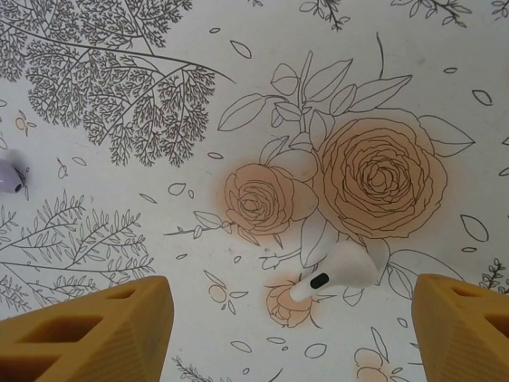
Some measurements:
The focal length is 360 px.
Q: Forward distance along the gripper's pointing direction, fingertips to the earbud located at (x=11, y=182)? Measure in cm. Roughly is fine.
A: 7 centimetres
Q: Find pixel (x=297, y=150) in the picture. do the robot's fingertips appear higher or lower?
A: lower
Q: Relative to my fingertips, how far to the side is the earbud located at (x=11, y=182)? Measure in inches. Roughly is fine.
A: left: 5 inches
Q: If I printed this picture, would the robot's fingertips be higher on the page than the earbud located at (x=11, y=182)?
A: no
